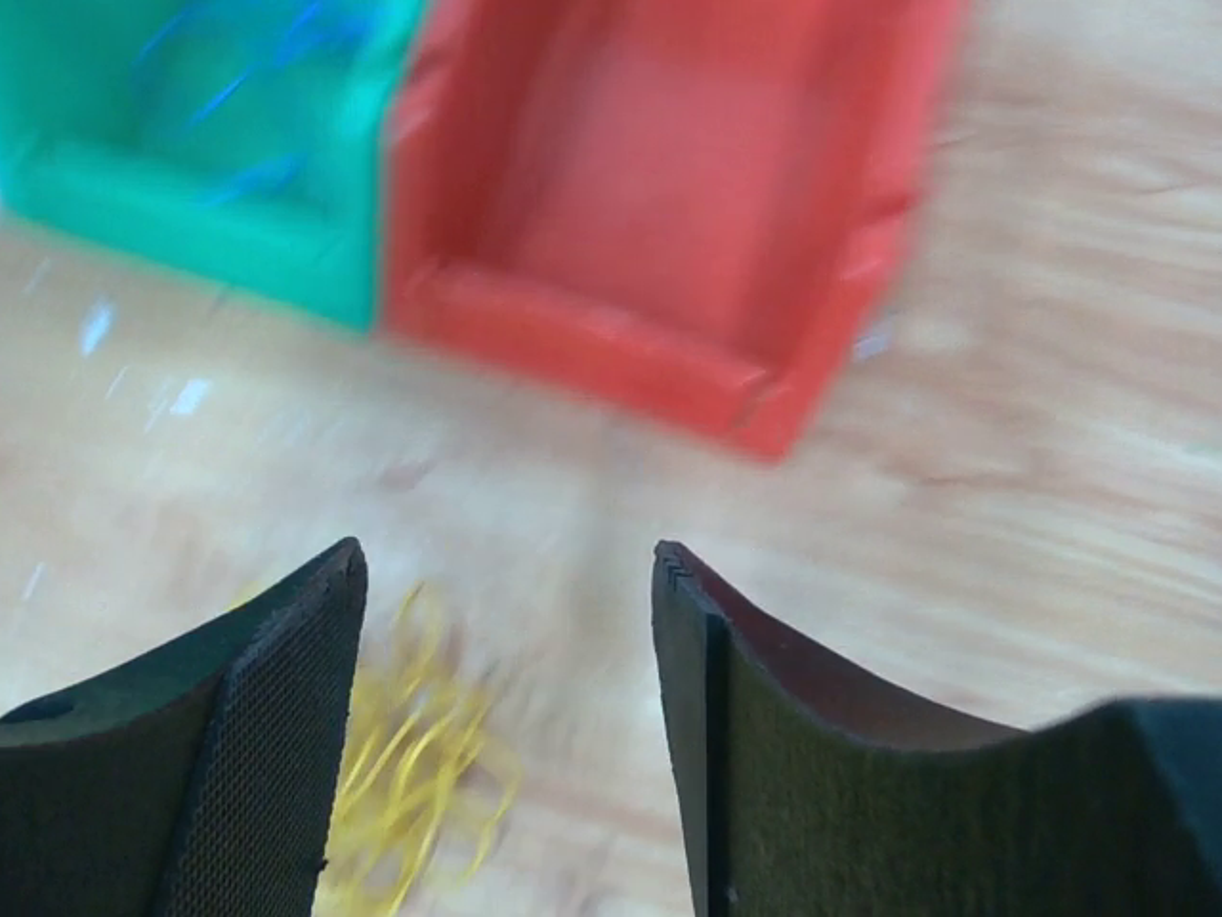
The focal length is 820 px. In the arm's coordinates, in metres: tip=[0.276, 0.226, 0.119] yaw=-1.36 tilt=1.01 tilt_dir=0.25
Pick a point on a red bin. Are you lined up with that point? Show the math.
Red bin: at (655, 151)
Spot straight below the gripper: (546, 565)
Gap right in the picture ≈ 0.036 m
Gap up in the picture ≈ 0.133 m
Picture right, in the arm's axes = (cos(yaw), sin(yaw)) = (cos(-1.36), sin(-1.36)) = (0.209, -0.978)
Picture up, in the arm's axes = (-sin(yaw), cos(yaw)) = (0.978, 0.209)
Move = gap right × picture right + gap up × picture up = 0.036 × (0.209, -0.978) + 0.133 × (0.978, 0.209) = (0.138, -0.007) m
Target = tip + move = (0.276, 0.226) + (0.138, -0.007) = (0.414, 0.219) m
Length of the move = √(0.138² + (-0.007)²) = 0.138 m
Lined up (within 0.02 m)? 0.138 ≥ 0.02, so no
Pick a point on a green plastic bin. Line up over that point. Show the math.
Green plastic bin: at (88, 90)
Spot straight below the gripper: (546, 565)
Gap right in the picture ≈ -0.138 m
Gap up in the picture ≈ 0.141 m
Picture right, in the arm's axes = (cos(yaw), sin(yaw)) = (cos(-1.36), sin(-1.36)) = (0.209, -0.978)
Picture up, in the arm's axes = (-sin(yaw), cos(yaw)) = (0.978, 0.209)
Move = gap right × picture right + gap up × picture up = -0.138 × (0.209, -0.978) + 0.141 × (0.978, 0.209) = (0.109, 0.164) m
Target = tip + move = (0.276, 0.226) + (0.109, 0.164) = (0.385, 0.390) m
Length of the move = √(0.109² + 0.164²) = 0.197 m
Lined up before moving (within 0.02 m)? 0.197 ≥ 0.02, so no
